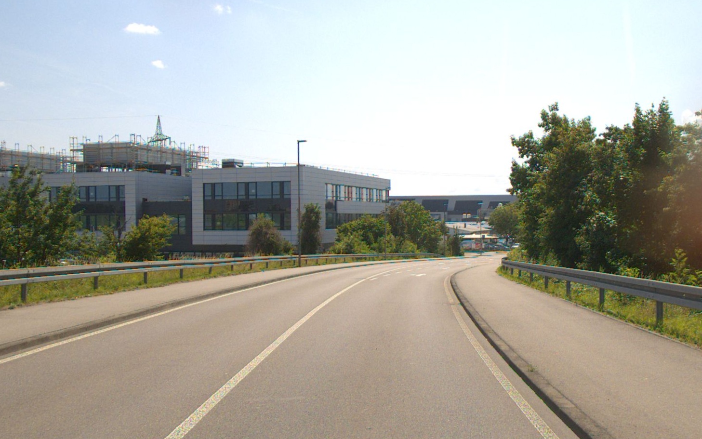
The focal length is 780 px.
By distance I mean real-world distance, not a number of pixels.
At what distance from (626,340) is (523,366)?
2.61 m

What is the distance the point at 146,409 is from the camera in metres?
6.94

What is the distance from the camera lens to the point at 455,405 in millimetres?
7169

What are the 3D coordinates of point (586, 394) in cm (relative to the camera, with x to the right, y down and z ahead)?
(222, 157, 723)

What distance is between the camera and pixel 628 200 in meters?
23.7

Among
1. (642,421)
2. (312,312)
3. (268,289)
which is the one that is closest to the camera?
(642,421)

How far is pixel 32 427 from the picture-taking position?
6.31 m

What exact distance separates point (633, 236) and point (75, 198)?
699 inches

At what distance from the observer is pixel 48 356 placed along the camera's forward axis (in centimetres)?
1020

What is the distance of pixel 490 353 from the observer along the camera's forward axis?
10.7m

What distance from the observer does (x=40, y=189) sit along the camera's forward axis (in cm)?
2536

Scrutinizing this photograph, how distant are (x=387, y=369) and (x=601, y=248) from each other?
22084mm

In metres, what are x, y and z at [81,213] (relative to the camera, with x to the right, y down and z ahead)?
(-8.87, -0.17, 26.02)

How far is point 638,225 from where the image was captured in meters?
24.4

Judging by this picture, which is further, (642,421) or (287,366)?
(287,366)

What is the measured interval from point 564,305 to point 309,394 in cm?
1075

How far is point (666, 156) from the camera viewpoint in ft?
69.3

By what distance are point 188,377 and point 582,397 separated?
4.22 metres

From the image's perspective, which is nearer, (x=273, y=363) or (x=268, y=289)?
(x=273, y=363)

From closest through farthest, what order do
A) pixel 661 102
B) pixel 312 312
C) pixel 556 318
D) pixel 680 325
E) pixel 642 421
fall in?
pixel 642 421 → pixel 680 325 → pixel 556 318 → pixel 312 312 → pixel 661 102

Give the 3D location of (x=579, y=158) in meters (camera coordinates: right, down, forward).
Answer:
(10.85, -2.77, 36.62)

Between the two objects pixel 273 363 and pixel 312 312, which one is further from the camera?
pixel 312 312

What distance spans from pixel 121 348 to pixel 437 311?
8235 mm
